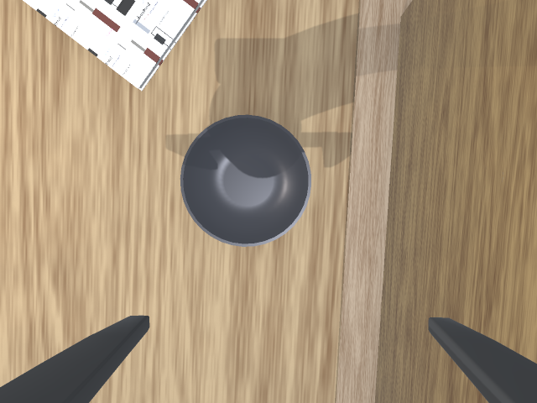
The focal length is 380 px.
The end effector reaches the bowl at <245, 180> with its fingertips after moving 45 millimetres to the left, 34 millimetres up and 295 millimetres forward.
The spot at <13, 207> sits 433 millimetres from the gripper's fingertips.
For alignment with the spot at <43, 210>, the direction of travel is left.
